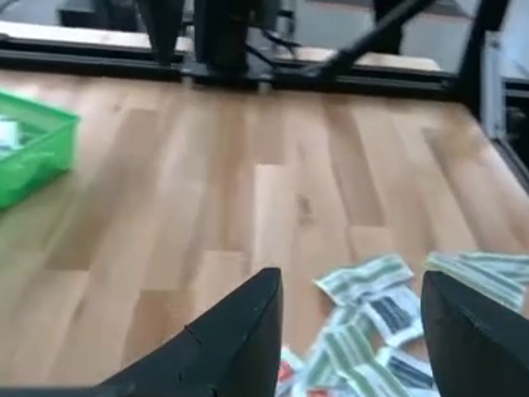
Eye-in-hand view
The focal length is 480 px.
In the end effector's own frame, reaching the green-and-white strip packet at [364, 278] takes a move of 1.2 inches right, 5.5 inches down and 10.9 inches forward.
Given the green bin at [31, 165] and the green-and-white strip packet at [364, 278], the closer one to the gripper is the green-and-white strip packet.
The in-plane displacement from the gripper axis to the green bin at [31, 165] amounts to 10.8 inches left and 2.1 inches down.
